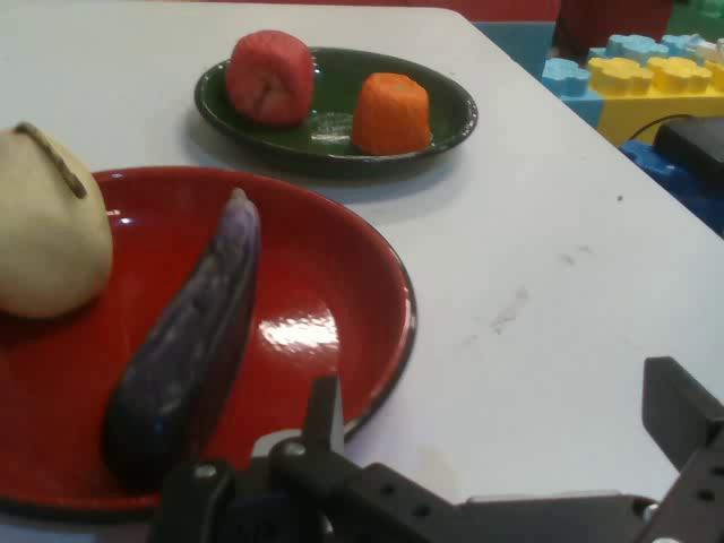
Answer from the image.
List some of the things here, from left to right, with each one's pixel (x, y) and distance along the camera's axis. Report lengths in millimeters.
pale yellow pear: [55, 236]; 313 mm
black plastic object: [169, 399]; 262 mm
red apple: [269, 75]; 526 mm
green oval plate: [320, 145]; 537 mm
red plate: [334, 295]; 377 mm
orange carrot piece: [390, 115]; 508 mm
blue toy block: [565, 78]; 1345 mm
yellow toy block: [635, 96]; 1413 mm
blue toy block: [639, 49]; 1548 mm
blue toy block: [681, 184]; 1059 mm
black plastic object: [696, 145]; 1034 mm

